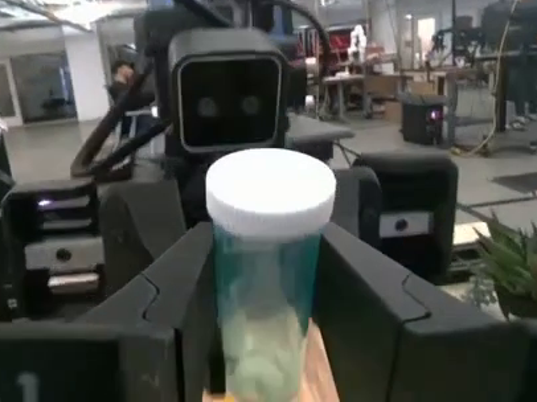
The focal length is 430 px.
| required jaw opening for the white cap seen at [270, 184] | 26 mm. |
